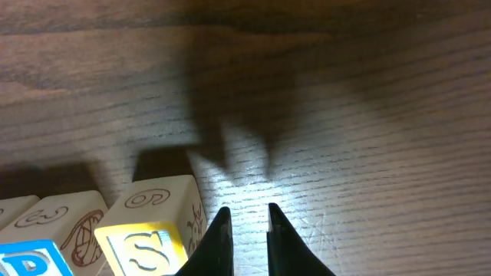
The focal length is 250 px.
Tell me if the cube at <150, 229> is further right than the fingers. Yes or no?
No
